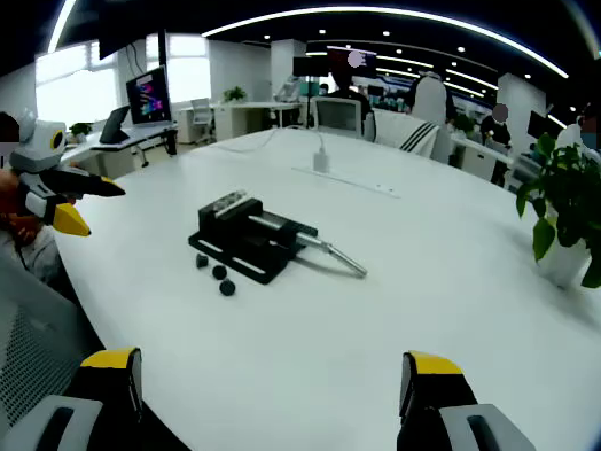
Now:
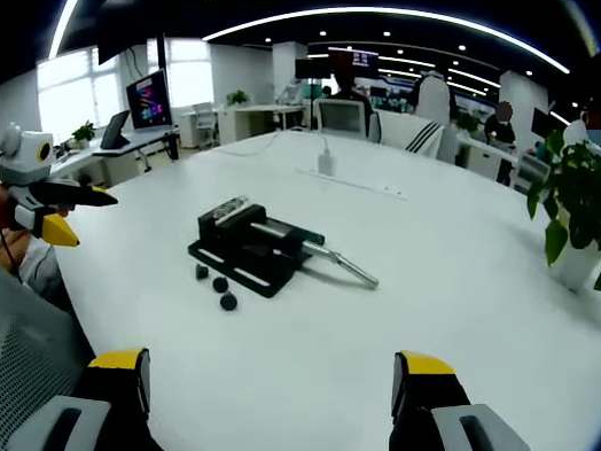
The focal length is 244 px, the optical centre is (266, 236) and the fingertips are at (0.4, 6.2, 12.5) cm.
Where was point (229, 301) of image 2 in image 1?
[227, 287]
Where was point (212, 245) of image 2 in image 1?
[212, 235]
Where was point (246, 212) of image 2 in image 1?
[243, 206]
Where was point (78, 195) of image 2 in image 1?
[88, 185]
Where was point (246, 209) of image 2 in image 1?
[243, 202]
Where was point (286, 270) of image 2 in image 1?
[281, 259]
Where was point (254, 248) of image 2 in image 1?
[251, 239]
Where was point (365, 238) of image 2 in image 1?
[356, 232]
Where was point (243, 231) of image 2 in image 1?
[241, 223]
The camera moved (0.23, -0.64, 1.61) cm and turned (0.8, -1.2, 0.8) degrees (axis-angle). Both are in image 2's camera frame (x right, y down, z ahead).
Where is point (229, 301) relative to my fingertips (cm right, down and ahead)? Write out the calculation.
Match in image 1: (227, 287)
Lens distortion: small
Corrected for the turn = (227, 287) rotated by (-0.8, 1.2, -0.8) degrees = (233, 291)
Parallax in y = 291 - 301 = -10 px
Pixels from centre = 291 - 236 = 55 px
Depth = (focal length * move down - pixels from centre * move ahead) / parallax = (244 * (-0.64) - 55 * 1.61) / (-10) = (-156.16 - 88.55) / (-10) = -244.71 / (-10) = 24.5 cm
Right of the camera ~ -3.8 cm
Down from the camera ~ 6.7 cm
Offset = (right, down, depth) - fingertips = (-3.8, 6.7, 24.5) - (0.4, 6.2, 12.5) = (-4.2, 0.5, 12.0) cm
Is that point where the fingertips would close? no
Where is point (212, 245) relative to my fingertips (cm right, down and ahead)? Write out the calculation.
Match in image 1: (212, 235)
Lens distortion: small
Corrected for the turn = (212, 235) rotated by (-0.8, 1.2, -0.8) degrees = (217, 239)
Parallax in y = 239 - 245 = -6 px, too small to triangulate
Depth by eye ~ 33.2 cm
Right of the camera = (x - centre x) * depth / focal length = (212 - 266) * 33.2 / 244 = -7.3 cm
Down from the camera = (y - centre y) * depth / focal length = (245 - 236) * 33.2 / 244 = 1.2 cm
Offset = (right, down, depth) - fingertips = (-7.3, 1.2, 33.2) - (0.4, 6.2, 12.5) = (-7.7, -5.0, 20.7) cm
Is that point where the fingertips would close? no
